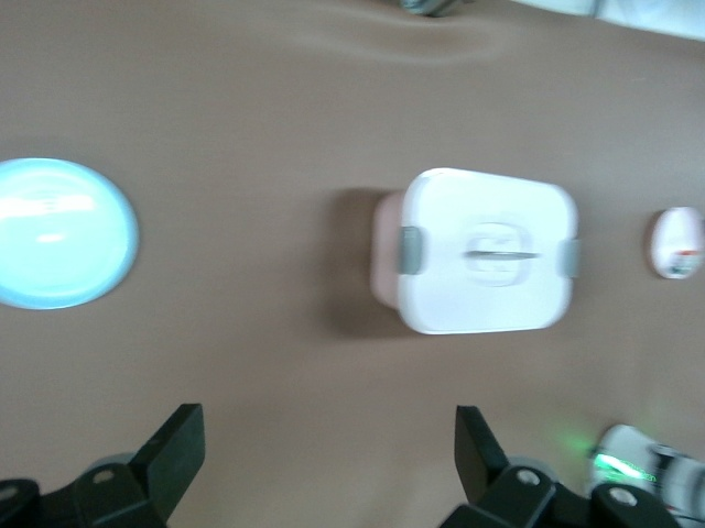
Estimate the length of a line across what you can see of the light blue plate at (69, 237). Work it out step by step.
Real size ~ 18.1 cm
Edges: (69, 162), (69, 306)
Size in the image = 306 - 162 = 144 px
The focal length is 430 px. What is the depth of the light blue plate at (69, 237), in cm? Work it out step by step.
Distance from the camera = focal length * real size / size in the image = 430 * 18.1 / 144 = 54.0 cm
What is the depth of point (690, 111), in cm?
109.0
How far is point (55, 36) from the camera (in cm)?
52.4
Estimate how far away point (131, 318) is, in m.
0.583
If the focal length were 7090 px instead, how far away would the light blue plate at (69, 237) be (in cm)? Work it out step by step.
Distance from the camera = focal length * real size / size in the image = 7090 * 18.1 / 144 = 891.2 cm
